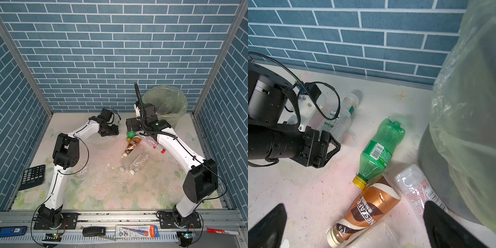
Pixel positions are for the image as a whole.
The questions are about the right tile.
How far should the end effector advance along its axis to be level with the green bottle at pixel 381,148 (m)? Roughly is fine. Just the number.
0.19
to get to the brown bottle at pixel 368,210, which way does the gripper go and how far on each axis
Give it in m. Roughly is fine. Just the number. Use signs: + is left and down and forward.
-0.03, 0.15, 0.11
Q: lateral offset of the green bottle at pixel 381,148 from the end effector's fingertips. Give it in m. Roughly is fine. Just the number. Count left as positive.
-0.06
